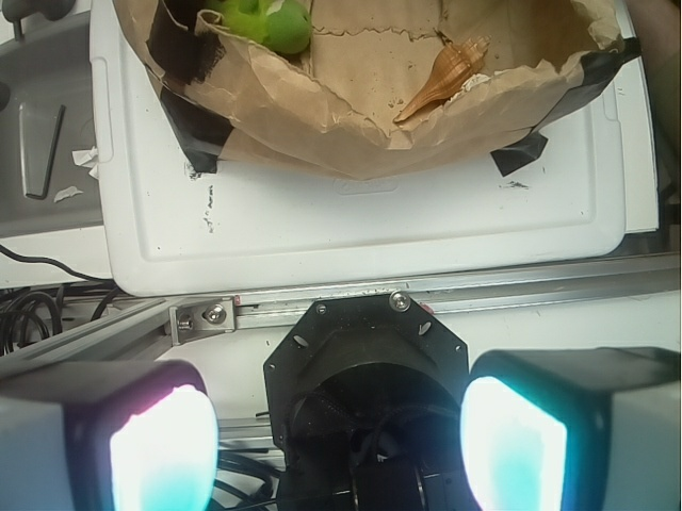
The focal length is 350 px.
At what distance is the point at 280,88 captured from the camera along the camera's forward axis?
149 millimetres

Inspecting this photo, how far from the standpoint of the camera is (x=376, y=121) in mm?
273

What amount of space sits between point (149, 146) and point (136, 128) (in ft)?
0.067

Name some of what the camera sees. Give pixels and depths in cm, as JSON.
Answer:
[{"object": "shell", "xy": [448, 72], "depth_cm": 25.0}, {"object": "metal rail", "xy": [448, 293], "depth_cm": 28.3}, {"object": "white board", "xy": [353, 213], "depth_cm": 28.6}, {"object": "green plush", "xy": [262, 21], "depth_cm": 24.1}]

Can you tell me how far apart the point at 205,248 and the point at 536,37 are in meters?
0.313

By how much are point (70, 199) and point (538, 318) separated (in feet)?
1.466

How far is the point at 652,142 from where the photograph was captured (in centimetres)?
27.5

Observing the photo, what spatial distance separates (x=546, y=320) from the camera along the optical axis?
0.922 ft

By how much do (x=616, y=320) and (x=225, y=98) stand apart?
1.123ft

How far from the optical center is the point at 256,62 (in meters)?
0.148

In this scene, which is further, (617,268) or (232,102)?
(617,268)

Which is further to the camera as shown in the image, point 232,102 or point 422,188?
point 422,188

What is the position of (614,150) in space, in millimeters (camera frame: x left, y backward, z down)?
(-244, -274, -92)

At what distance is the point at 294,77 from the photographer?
147 millimetres

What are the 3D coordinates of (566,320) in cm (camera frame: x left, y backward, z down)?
(-20.1, -28.1, 5.0)

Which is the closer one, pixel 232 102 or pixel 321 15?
pixel 232 102

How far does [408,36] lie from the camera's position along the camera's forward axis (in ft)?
0.888

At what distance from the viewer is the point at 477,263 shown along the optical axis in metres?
0.279
